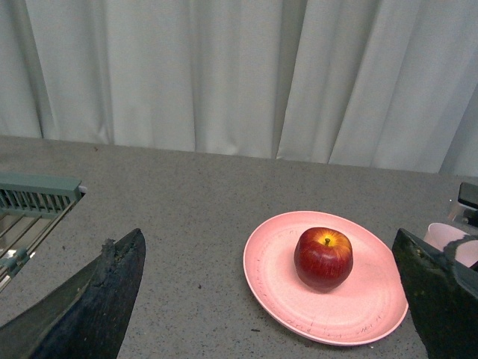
I need the gripper to get away from the plate @ (364,310). In the image, should it go down or up?
[A] down
[B] up
[B]
Should the gripper go down or up in the frame to widen its gap from the apple @ (323,253)?
[A] up
[B] down
[A]
are your jaws left of the apple @ (323,253)?
[A] Yes
[B] No
[A]
Based on this photo, does the end effector appear right of the plate @ (364,310)?
[A] No
[B] Yes
[A]
